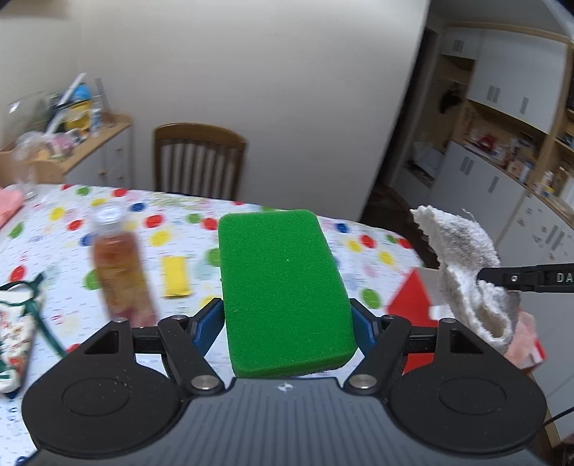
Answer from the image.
Q1. Find the polka-dot table and give the pixel.
A1. 179,229

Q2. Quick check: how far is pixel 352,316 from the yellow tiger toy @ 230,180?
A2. not in the image

Q3. What's the range from the camera to the bottle @ 122,265?
A3. 23.4 cm

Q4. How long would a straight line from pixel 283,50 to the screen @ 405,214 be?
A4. screen not found

Q5. Give the pixel coordinates of any cloth.
A5. 466,272

